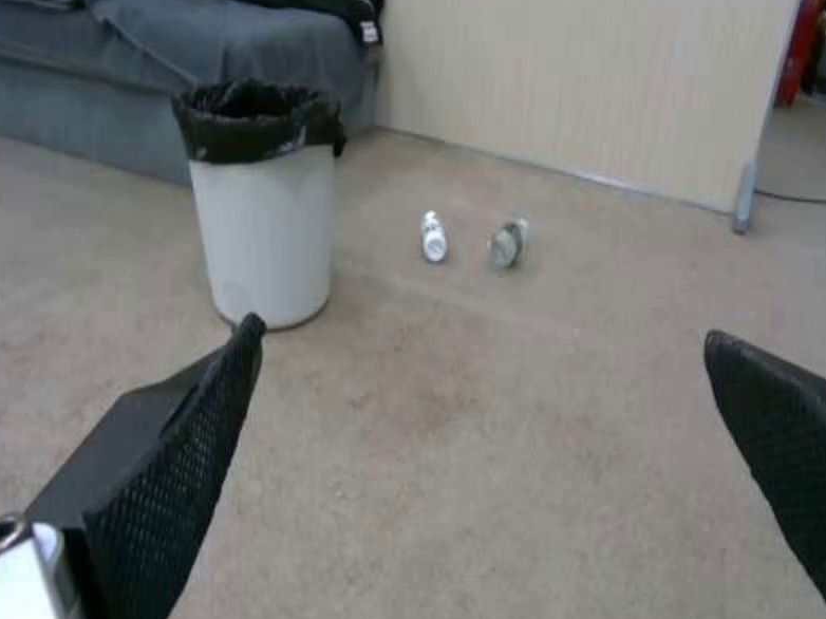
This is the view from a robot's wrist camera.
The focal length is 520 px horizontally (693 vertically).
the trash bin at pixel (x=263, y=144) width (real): 0.211 meters
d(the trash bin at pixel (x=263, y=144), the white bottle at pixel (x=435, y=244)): 0.433 meters
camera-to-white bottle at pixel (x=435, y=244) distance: 1.077 meters
